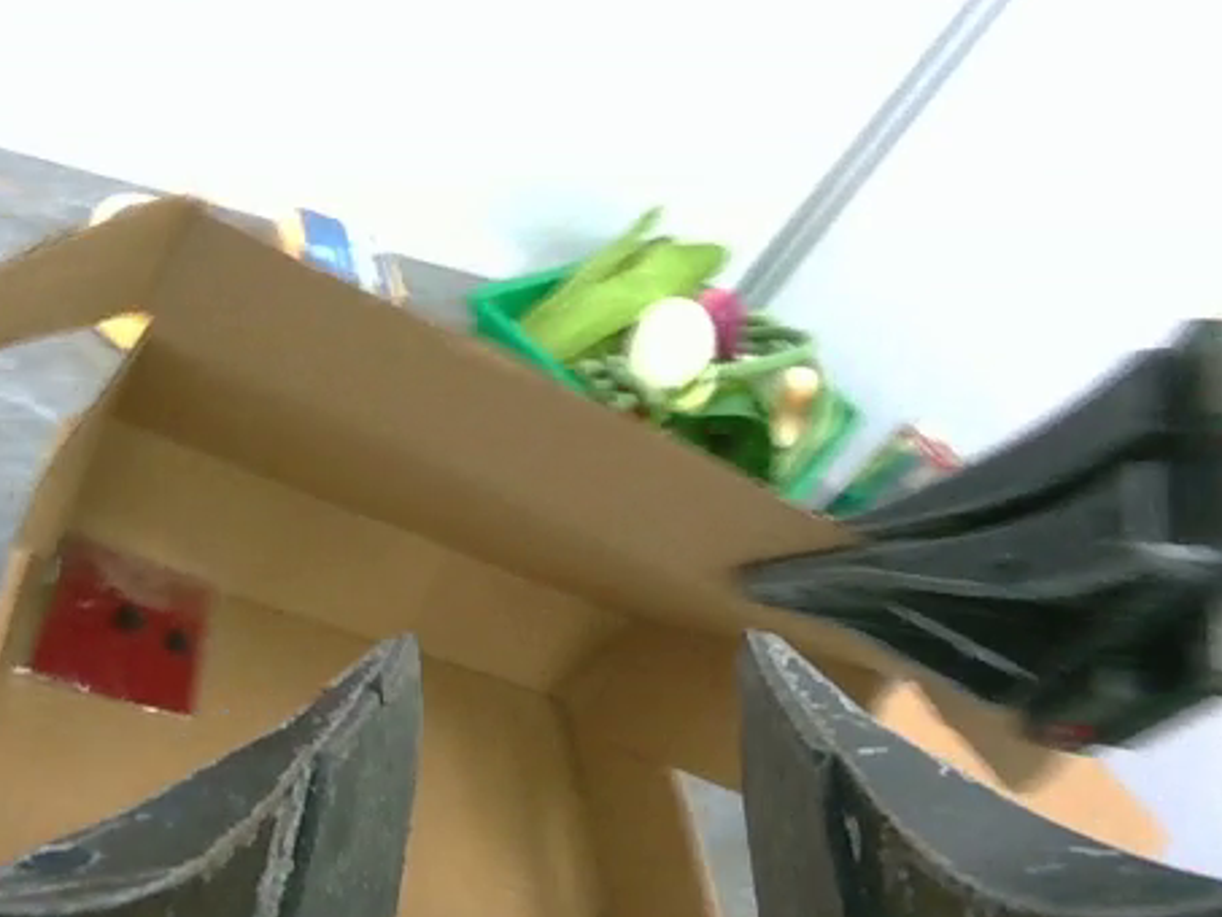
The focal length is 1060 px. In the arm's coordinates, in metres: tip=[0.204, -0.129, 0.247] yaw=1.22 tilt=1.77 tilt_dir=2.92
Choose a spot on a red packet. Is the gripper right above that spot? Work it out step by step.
Red packet: pixel (128, 621)
Where the gripper would land: below the picture
Gap right in the picture ≈ -0.056 m
Gap up in the picture ≈ 0.194 m
Picture right, in the arm's axes = (cos(yaw), sin(yaw)) = (cos(1.22), sin(1.22)) = (0.344, 0.939)
Picture up, in the arm's axes = (-sin(yaw), cos(yaw)) = (-0.939, 0.344)
Move = gap right × picture right + gap up × picture up = -0.056 × (0.344, 0.939) + 0.194 × (-0.939, 0.344) = (-0.201, 0.014) m
New position = tip + move = (0.204, -0.129) + (-0.201, 0.014) = (0.003, -0.115) m
Distance to move = √((-0.201)² + 0.014²) = 0.201 m
Lined up (within 0.02 m)? 0.201 ≥ 0.02, so no
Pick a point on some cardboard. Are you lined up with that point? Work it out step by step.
Cardboard: pixel (570, 656)
Where the gripper would land: below the picture
Gap right in the picture ≈ 0.126 m
Gap up in the picture ≈ 0.257 m
Picture right, in the arm's axes = (cos(yaw), sin(yaw)) = (cos(1.22), sin(1.22)) = (0.344, 0.939)
Picture up, in the arm's axes = (-sin(yaw), cos(yaw)) = (-0.939, 0.344)
Move = gap right × picture right + gap up × picture up = 0.126 × (0.344, 0.939) + 0.257 × (-0.939, 0.344) = (-0.198, 0.207) m
New position = tip + move = (0.204, -0.129) + (-0.198, 0.207) = (0.006, 0.078) m
Distance to move = √((-0.198)² + 0.207²) = 0.286 m
Lined up (within 0.02 m)? 0.286 ≥ 0.02, so no
